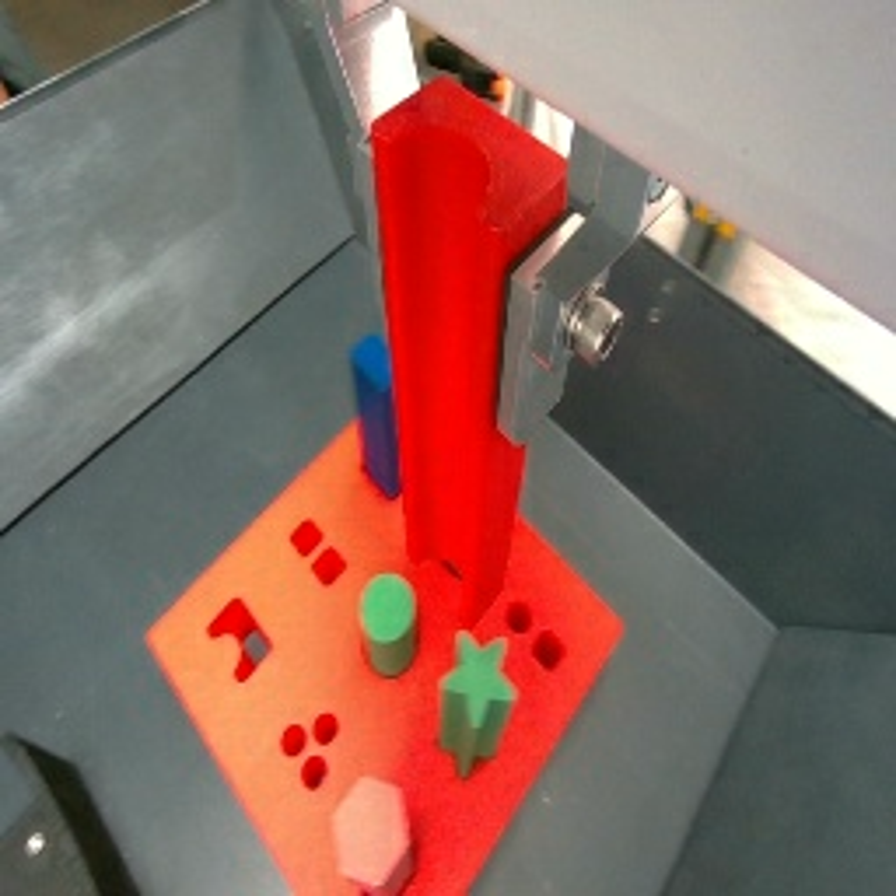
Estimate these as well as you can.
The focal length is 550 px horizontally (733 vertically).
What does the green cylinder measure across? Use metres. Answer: 0.031 m
